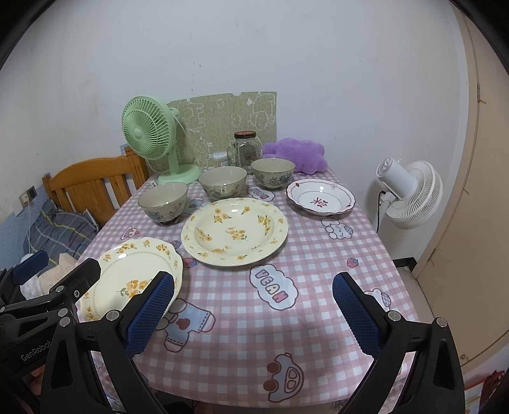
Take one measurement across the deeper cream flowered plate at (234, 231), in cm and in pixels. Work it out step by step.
Physical span ≈ 20.1 cm
Edges: (182, 241), (287, 223)
Span in the image = sqrt((287 - 182)^2 + (241 - 223)^2) = 107 px
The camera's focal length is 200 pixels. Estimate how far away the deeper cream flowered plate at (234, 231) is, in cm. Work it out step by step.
Distance = focal length * physical span / span in the image = 200 * 20.1 / 107 = 37.6 cm
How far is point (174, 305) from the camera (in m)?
0.267
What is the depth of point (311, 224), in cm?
41.6
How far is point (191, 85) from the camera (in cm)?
56.5
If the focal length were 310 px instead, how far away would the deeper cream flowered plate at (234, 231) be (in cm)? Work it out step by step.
Distance = focal length * physical span / span in the image = 310 * 20.1 / 107 = 58.2 cm
